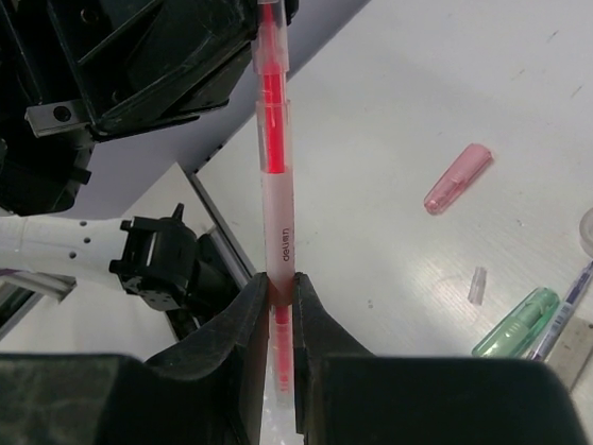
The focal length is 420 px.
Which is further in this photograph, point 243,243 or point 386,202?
point 243,243

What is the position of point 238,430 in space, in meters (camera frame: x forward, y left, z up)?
(0.056, 0.008, -0.028)

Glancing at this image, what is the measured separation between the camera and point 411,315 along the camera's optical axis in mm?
394

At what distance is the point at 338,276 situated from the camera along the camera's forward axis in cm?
45.6

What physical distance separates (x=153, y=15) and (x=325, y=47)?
588mm

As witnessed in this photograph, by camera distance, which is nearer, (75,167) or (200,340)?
(200,340)

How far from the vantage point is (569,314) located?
0.324m

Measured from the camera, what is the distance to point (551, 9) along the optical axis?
47.3cm

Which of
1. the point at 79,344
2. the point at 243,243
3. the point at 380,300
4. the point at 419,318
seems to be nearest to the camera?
the point at 419,318

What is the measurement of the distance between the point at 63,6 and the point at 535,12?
1.711 ft

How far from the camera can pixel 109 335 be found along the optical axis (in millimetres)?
611

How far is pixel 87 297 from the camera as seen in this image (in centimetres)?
68.6

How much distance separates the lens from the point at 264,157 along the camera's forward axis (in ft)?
0.408

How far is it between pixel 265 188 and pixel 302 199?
0.412 metres

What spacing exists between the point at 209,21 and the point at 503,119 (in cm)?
41.0

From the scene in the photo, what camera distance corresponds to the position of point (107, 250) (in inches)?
16.29

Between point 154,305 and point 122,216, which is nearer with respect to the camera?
point 154,305

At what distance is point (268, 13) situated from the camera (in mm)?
107

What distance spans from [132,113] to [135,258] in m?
0.302

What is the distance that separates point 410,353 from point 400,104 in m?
0.307

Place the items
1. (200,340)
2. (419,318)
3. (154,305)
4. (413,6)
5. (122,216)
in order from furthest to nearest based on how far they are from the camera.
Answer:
(122,216)
(413,6)
(154,305)
(419,318)
(200,340)

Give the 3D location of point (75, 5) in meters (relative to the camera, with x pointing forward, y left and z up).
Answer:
(0.145, 0.077, 0.075)

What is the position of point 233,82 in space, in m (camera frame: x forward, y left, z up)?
(0.151, 0.023, 0.050)
